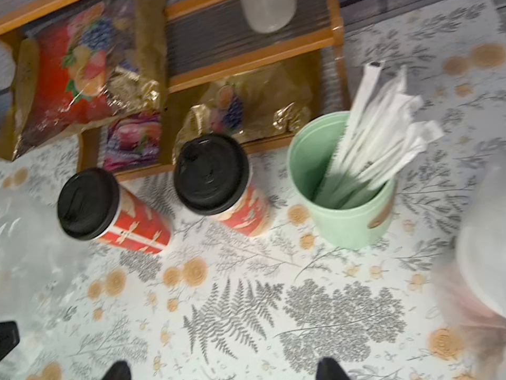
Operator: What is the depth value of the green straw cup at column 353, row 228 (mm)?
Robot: The depth is 383 millimeters.
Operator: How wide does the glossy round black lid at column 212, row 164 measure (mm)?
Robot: Something like 82 millimeters.
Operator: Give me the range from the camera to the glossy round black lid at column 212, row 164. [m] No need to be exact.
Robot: I'd estimate 0.38 meters.
